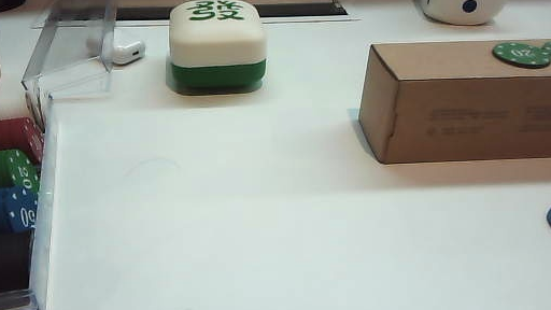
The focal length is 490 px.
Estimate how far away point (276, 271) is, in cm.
27.6
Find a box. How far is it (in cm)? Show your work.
Pixel: (439, 101)
Edges: (463, 42), (466, 160)
Apparent size = sqrt((466 - 463)^2 + (160 - 42)^2) = 118 px
Actual size ≈ 8.8 cm
Depth = focal length * actual size / apparent size = 490 * 8.8 / 118 = 36.5 cm
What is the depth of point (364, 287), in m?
0.267
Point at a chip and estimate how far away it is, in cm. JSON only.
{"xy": [519, 54], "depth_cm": 34.9}
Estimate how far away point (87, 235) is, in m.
0.300
